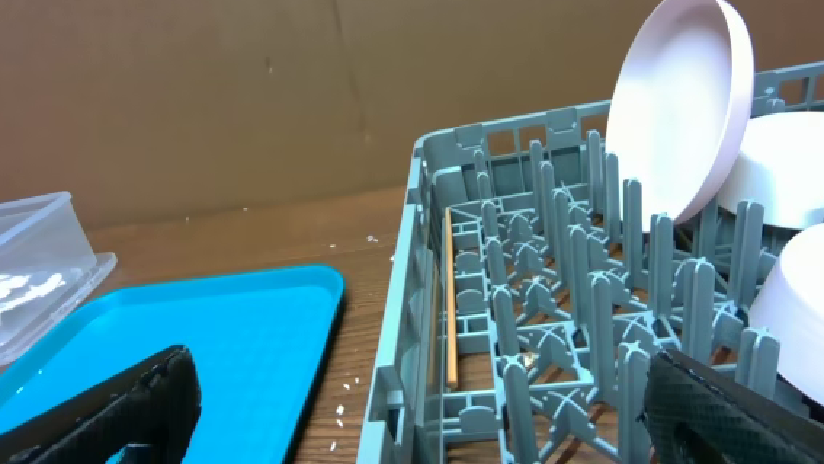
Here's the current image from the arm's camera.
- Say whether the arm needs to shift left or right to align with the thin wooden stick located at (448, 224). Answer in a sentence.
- The thin wooden stick located at (448, 224) lies to the gripper's right.
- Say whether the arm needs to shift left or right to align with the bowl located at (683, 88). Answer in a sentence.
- The bowl located at (683, 88) lies to the gripper's right.
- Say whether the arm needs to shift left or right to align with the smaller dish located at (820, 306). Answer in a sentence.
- The smaller dish located at (820, 306) lies to the gripper's right.
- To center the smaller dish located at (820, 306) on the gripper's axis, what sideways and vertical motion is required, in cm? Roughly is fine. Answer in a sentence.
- The in-plane displacement from the gripper axis to the smaller dish located at (820, 306) amounts to 18cm to the right and 6cm down.
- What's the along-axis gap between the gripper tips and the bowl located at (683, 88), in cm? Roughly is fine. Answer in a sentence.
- Moving straight along its axis, the tool tip reaches the level of the bowl located at (683, 88) after 30cm.
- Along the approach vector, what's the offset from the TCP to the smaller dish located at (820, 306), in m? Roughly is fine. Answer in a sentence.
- Depth-wise, along the approach, the smaller dish located at (820, 306) lies in front of the fingers by 0.10m.
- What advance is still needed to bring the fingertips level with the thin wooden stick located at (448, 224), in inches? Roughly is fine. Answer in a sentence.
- Counting only the direction the gripper points, the thin wooden stick located at (448, 224) is ahead of the jaw tips by 14in.
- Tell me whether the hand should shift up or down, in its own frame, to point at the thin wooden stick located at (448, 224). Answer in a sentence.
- In the gripper frame, pointing straight at the thin wooden stick located at (448, 224) requires the gripper to move down.
